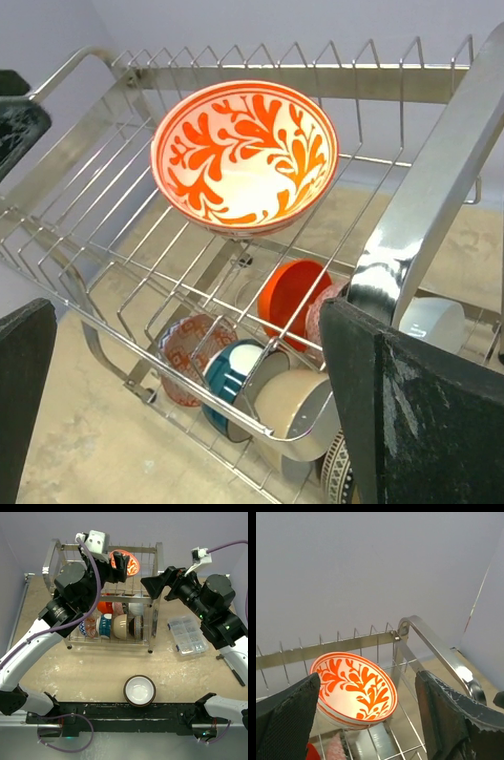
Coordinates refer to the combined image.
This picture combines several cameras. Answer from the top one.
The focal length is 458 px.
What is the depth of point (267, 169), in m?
0.303
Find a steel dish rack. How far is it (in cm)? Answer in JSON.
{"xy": [433, 194], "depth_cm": 17.2}
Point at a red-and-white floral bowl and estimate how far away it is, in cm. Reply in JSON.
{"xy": [245, 152], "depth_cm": 31.2}
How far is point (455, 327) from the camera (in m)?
0.443
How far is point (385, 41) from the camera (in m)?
0.552
